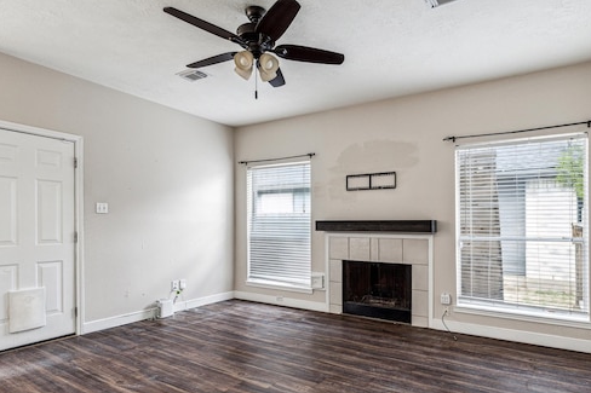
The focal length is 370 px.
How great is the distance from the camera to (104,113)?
15.3ft

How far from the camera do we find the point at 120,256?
4.73m

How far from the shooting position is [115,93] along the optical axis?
15.7 ft

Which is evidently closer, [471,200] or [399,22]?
[399,22]

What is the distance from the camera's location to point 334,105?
16.8 ft

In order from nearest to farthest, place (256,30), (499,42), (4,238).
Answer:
1. (256,30)
2. (499,42)
3. (4,238)

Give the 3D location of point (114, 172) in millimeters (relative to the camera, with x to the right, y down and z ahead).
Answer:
(-2166, -279, 4740)

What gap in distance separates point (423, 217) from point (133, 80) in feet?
12.1

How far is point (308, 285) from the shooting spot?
17.5 feet

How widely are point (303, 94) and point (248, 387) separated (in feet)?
10.9

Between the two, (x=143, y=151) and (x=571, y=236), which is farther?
(x=143, y=151)

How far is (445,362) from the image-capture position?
10.4 ft

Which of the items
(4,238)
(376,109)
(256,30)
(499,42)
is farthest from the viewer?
(376,109)

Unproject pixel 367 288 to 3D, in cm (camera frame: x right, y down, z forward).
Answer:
(97, 124, 489)

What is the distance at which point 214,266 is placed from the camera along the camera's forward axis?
19.4 ft

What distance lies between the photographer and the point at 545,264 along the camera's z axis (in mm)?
3610

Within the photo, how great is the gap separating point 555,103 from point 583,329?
2.24 metres

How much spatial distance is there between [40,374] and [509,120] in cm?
502

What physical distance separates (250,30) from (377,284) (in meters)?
3.41

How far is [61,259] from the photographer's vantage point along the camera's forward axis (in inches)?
166

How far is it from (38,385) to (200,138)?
369 centimetres

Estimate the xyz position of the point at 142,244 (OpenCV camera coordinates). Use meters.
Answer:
(-1.95, 0.63, 4.96)

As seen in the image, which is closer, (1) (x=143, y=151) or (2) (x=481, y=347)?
(2) (x=481, y=347)
